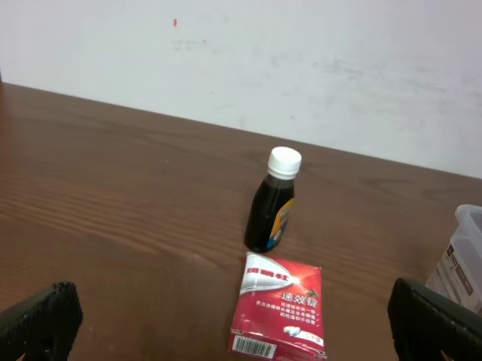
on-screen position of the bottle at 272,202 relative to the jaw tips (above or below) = above
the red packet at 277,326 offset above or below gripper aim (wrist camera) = down: 5 in
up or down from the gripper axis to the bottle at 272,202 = down
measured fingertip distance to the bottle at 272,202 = 9 in
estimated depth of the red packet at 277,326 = 9 in
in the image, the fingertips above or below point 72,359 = above
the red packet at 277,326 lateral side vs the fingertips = right
